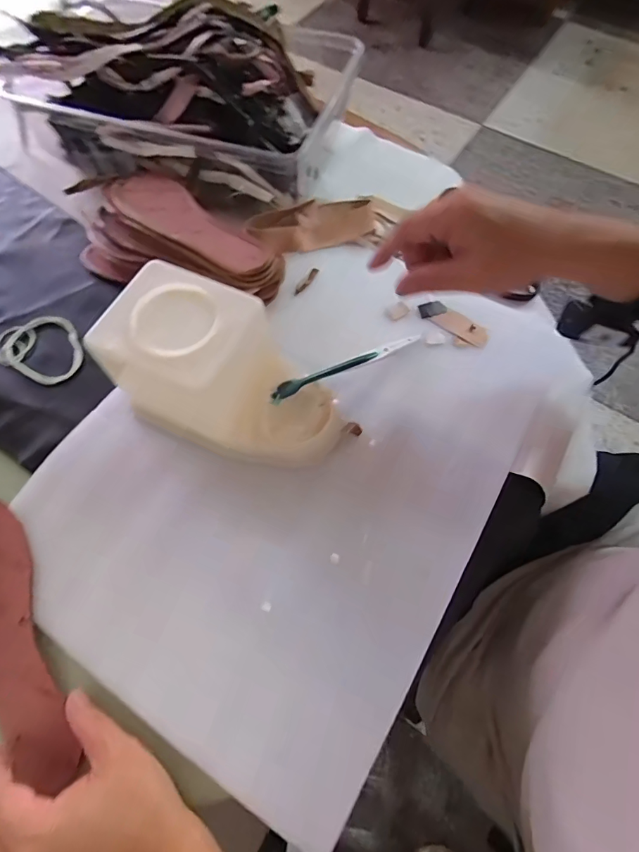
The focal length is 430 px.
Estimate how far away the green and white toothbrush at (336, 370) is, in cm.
41.4
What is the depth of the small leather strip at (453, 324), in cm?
47.7
